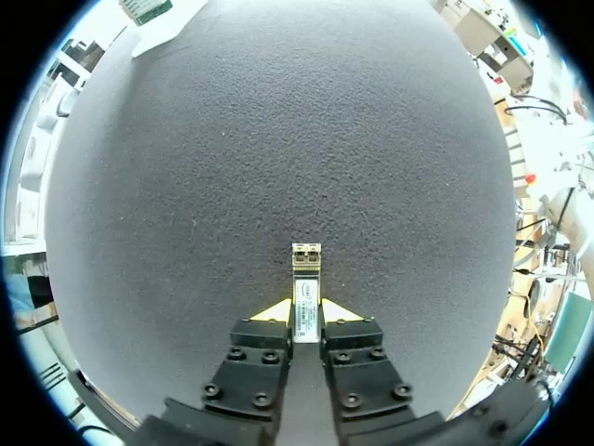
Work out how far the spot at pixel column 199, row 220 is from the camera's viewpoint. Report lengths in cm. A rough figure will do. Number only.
10

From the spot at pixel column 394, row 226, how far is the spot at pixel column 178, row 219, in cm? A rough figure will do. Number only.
13

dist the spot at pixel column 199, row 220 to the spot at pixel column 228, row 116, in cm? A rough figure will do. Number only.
7

